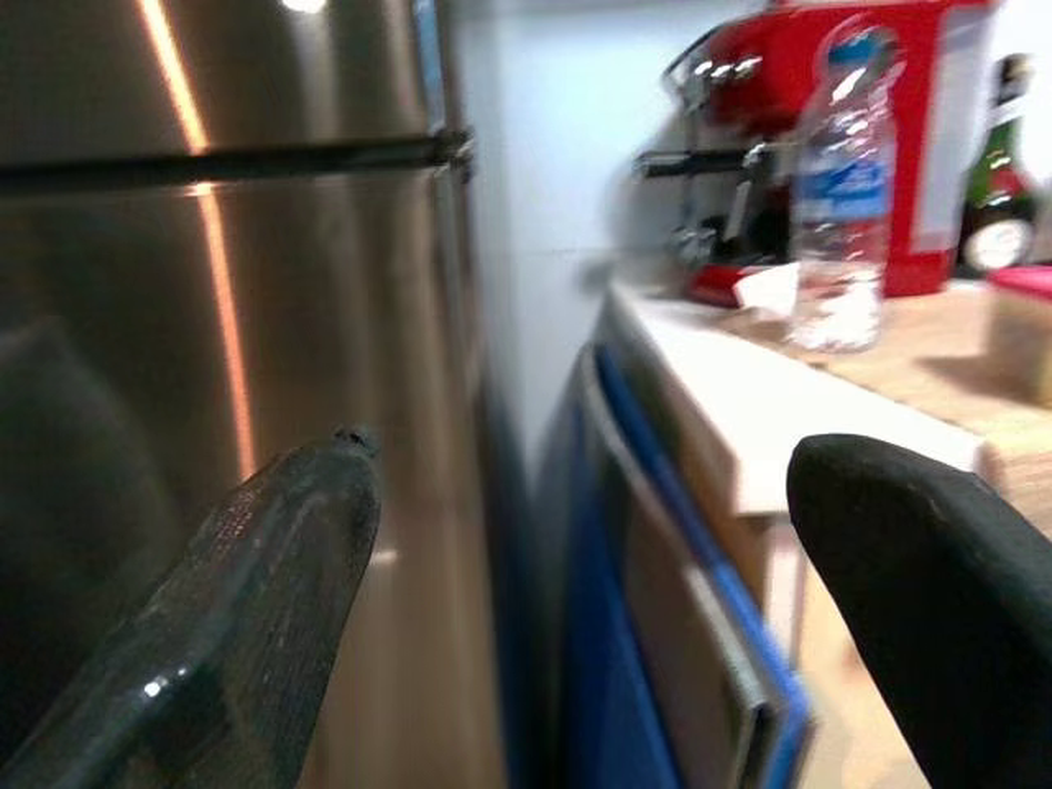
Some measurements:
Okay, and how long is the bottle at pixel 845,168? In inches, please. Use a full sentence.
The physical length of the bottle at pixel 845,168 comes to roughly 8.6in.

